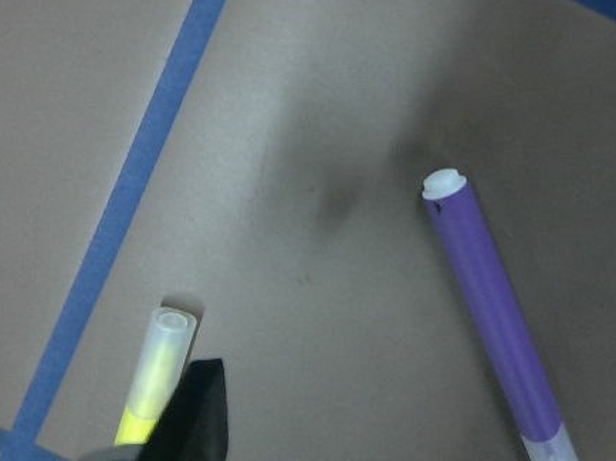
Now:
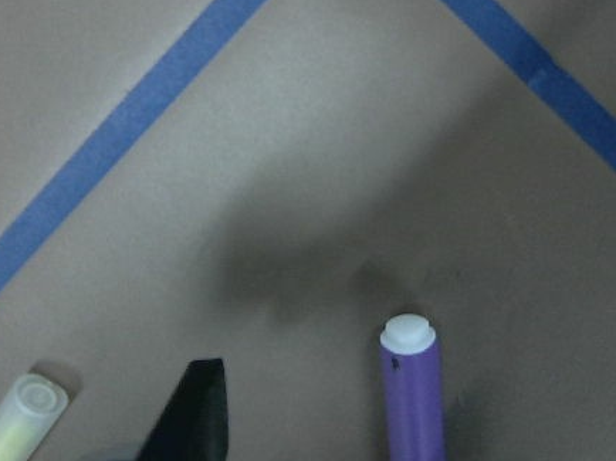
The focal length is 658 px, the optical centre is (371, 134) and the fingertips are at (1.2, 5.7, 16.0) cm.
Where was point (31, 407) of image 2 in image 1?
[171, 327]
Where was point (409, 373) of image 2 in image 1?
[451, 212]
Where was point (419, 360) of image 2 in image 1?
[459, 202]
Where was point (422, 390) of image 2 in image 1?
[468, 223]
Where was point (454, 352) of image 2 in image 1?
[488, 191]
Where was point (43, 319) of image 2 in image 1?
[158, 261]
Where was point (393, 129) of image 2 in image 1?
[380, 23]
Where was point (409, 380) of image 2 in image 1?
[454, 219]
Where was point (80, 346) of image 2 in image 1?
[193, 275]
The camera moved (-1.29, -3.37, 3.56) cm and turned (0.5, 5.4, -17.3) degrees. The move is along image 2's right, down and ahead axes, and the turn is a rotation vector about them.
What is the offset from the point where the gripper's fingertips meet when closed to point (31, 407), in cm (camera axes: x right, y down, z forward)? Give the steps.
Match in image 1: (171, 327)
Lens distortion: small
With the camera's turn undone = (171, 327) rotated by (-0.5, -5.4, 17.3) degrees = (49, 260)
Disparity in y = 260 - 407 = -147 px
Pixels from centre = 260 - 134 = 126 px
Depth = (focal length * move down - pixels from centre * move ahead) / disparity = (658 * (-3.37) - 126 * 3.56) / (-147) = (-2217.46 - 448.56) / (-147) = -2666.02 / (-147) = 18.1 cm
Right of the camera = (x - centre x) * depth / focal length = (31 - 371) * 18.1 / 658 = -9.4 cm
Down from the camera = (y - centre y) * depth / focal length = (407 - 134) * 18.1 / 658 = 7.5 cm
From the fingertips = (right, down, depth) - fingertips = (-9.4, 7.5, 18.1) - (1.2, 5.7, 16.0) = (-10.6, 1.8, 2.1) cm
Between the fingers? no
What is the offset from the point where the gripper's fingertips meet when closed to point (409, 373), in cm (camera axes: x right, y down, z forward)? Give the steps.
Match in image 1: (451, 212)
Lens distortion: small
With the camera's turn undone = (451, 212) rotated by (-0.5, -5.4, 17.3) degrees = (362, 228)
Disparity in y = 228 - 373 = -145 px
Pixels from centre = 228 - 134 = 94 px
Depth = (focal length * move down - pixels from centre * move ahead) / disparity = (658 * (-3.37) - 94 * 3.56) / (-145) = (-2217.46 - 334.64) / (-145) = -2552.1 / (-145) = 17.6 cm
Right of the camera = (x - centre x) * depth / focal length = (409 - 371) * 17.6 / 658 = 1.0 cm
Down from the camera = (y - centre y) * depth / focal length = (373 - 134) * 17.6 / 658 = 6.4 cm
From the fingertips = (right, down, depth) - fingertips = (1.0, 6.4, 17.6) - (1.2, 5.7, 16.0) = (-0.2, 0.7, 1.6) cm
Between the fingers? no
